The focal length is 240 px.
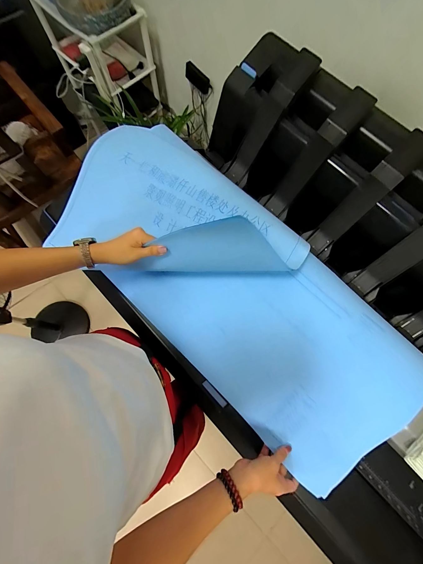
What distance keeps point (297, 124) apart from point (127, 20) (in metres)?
0.86

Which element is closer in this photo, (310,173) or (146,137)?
(310,173)

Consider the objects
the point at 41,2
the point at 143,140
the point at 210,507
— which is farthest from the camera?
the point at 41,2

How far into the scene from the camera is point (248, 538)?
124.2 centimetres

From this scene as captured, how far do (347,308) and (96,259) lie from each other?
53.0 centimetres

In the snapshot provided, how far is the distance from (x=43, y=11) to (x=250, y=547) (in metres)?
2.95

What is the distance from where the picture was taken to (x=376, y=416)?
0.47 m

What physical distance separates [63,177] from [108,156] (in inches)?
30.08

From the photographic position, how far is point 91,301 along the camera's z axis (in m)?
1.51

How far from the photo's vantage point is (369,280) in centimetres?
60.2

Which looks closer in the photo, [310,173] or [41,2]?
[310,173]

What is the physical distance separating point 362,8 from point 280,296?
2.034 ft

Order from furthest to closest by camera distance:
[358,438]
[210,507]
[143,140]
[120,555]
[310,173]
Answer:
1. [143,140]
2. [310,173]
3. [358,438]
4. [210,507]
5. [120,555]

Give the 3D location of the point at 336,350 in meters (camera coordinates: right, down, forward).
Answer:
(0.268, 0.148, 0.504)

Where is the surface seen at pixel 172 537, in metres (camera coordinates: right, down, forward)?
(-0.060, 0.387, 0.354)

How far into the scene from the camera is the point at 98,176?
0.66 metres

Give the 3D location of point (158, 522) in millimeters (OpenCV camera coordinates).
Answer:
(-84, 380, 370)

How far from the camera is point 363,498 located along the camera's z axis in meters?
0.50

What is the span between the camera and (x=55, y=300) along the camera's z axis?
1.47 metres

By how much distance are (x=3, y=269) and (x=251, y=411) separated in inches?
21.51

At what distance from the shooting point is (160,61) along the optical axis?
1.11 meters

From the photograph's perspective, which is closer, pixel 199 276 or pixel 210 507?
pixel 210 507

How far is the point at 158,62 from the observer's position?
111.1cm
